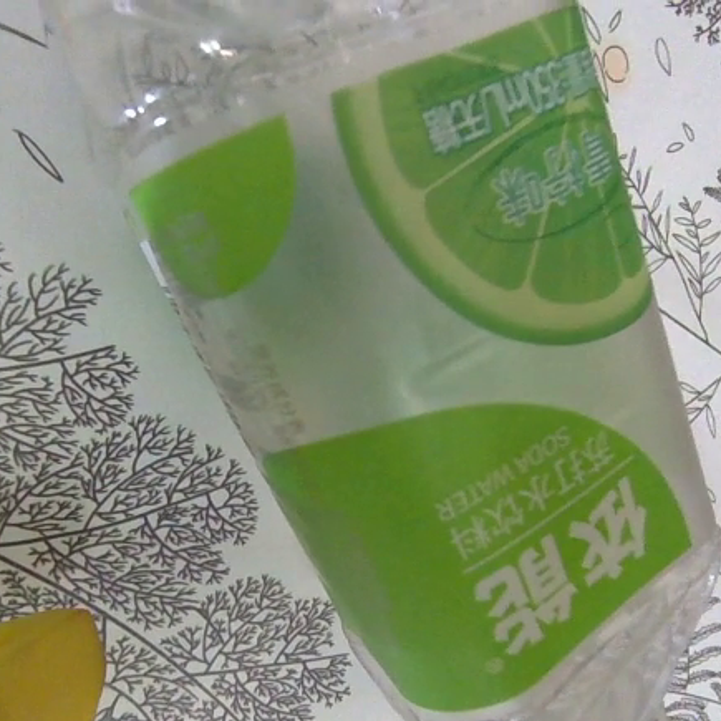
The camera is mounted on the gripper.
| gap fingertips the plastic bottle | 0.062 m |
